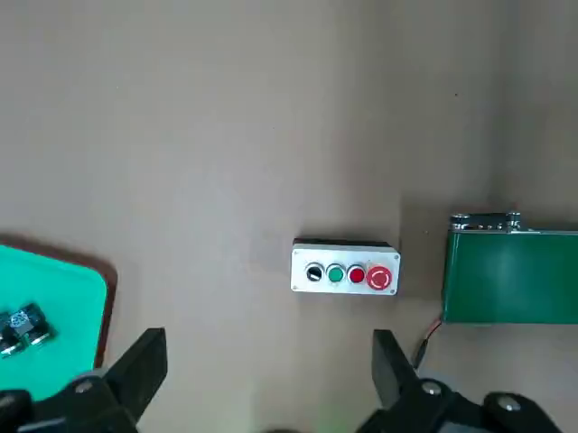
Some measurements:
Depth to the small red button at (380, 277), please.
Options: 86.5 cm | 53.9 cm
53.9 cm
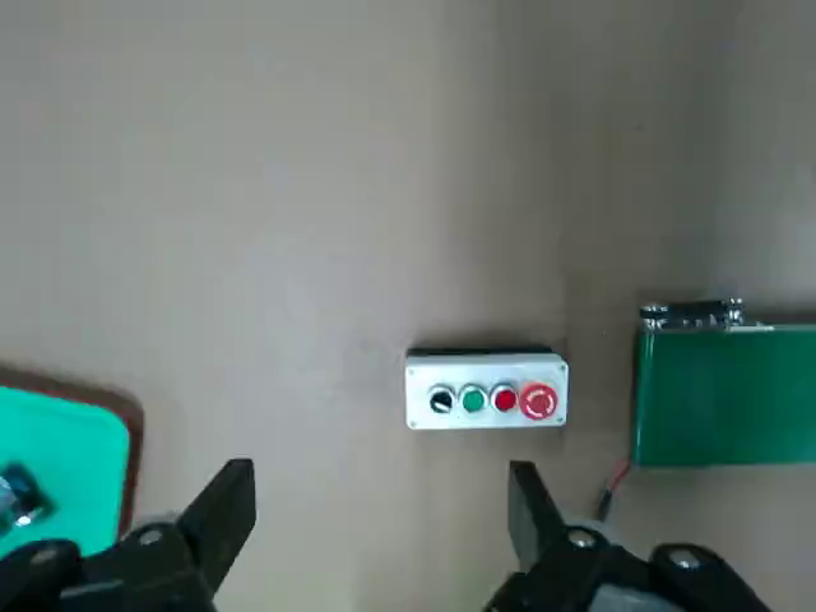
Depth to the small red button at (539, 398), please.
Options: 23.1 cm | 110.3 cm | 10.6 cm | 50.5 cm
50.5 cm
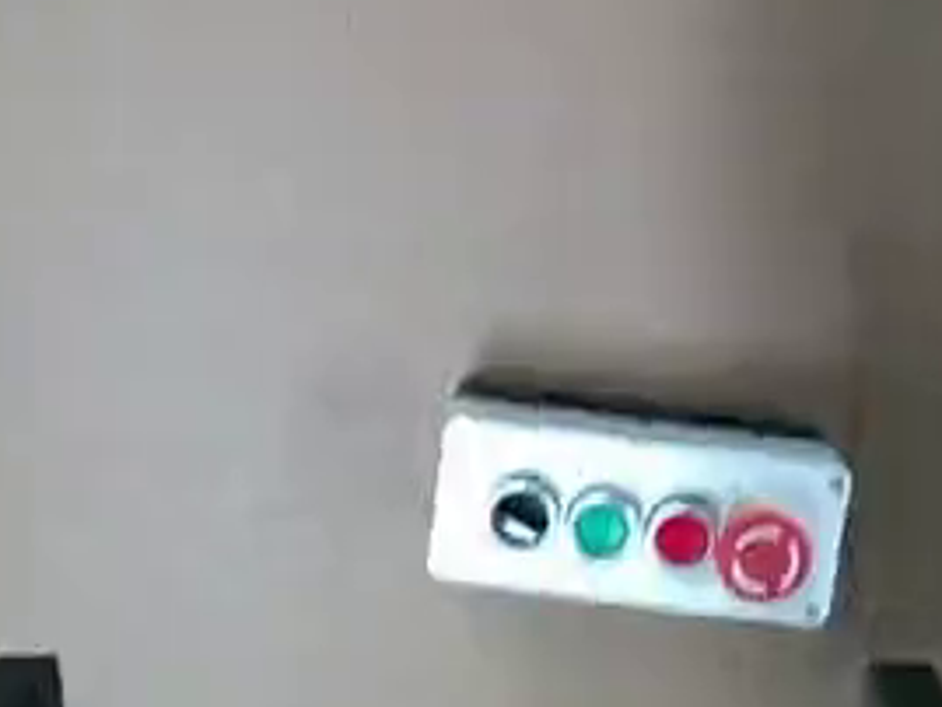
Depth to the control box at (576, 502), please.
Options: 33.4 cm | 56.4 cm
56.4 cm
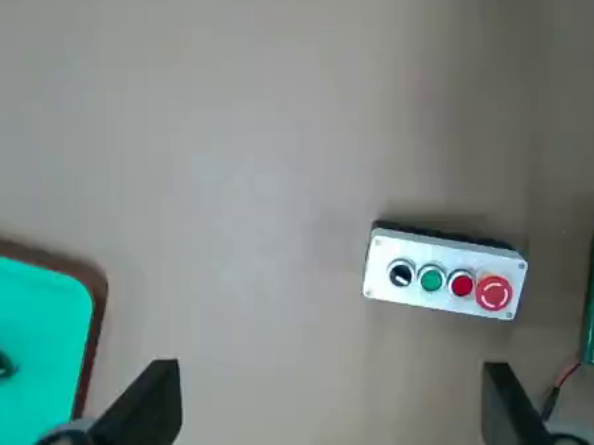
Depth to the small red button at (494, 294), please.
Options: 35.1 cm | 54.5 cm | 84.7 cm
54.5 cm
